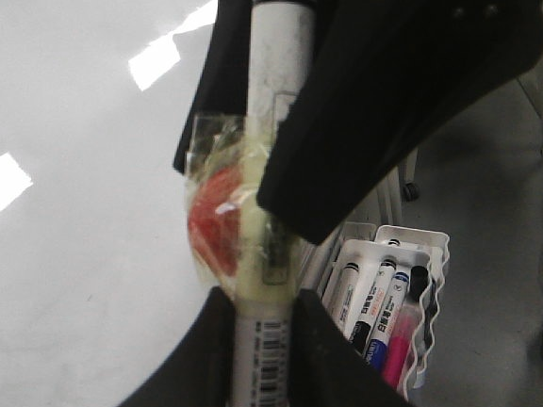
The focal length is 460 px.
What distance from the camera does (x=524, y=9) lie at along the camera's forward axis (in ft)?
0.302

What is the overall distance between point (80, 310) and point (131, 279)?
0.024 meters

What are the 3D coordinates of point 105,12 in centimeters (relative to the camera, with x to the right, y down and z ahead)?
(-10.5, -12.0, 29.1)

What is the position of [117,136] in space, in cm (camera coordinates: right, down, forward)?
(-8.0, -3.5, 24.0)

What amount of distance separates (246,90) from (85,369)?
0.125 m

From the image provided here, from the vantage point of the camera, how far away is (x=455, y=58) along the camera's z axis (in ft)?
0.295

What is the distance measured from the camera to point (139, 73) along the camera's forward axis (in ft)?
0.895

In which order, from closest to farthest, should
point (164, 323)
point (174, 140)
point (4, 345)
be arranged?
point (4, 345) < point (164, 323) < point (174, 140)

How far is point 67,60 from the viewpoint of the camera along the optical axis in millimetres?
253

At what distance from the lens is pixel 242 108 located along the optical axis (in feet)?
0.385

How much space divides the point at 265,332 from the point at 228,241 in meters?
0.021

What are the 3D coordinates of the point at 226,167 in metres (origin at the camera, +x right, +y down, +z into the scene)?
(-0.010, -0.008, 0.106)

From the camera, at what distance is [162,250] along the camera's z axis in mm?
215

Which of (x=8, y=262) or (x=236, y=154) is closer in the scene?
(x=236, y=154)

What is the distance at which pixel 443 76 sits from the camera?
0.297ft

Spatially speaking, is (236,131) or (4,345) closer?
(236,131)

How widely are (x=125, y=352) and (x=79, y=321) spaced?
0.071ft

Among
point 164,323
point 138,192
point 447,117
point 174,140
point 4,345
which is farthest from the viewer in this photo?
point 174,140

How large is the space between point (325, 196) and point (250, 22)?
0.148 feet

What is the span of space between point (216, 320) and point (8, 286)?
12.3 cm

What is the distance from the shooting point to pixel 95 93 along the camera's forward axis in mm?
249

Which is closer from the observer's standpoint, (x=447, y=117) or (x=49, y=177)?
(x=447, y=117)

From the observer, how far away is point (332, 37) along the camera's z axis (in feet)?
0.288
